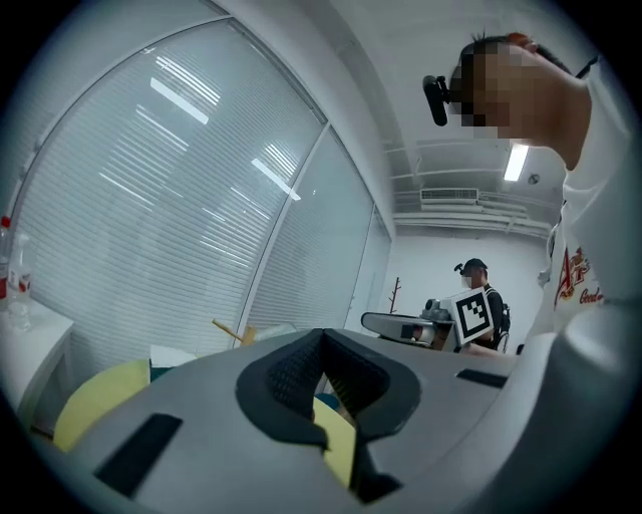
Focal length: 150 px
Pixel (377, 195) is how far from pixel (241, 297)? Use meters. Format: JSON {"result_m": 1.87}
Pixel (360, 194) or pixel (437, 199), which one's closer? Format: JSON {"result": "pixel (360, 194)"}
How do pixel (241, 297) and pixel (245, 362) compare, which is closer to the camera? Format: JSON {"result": "pixel (245, 362)"}
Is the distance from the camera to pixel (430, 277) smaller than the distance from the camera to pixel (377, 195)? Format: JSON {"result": false}
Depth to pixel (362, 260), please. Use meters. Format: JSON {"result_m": 1.60}
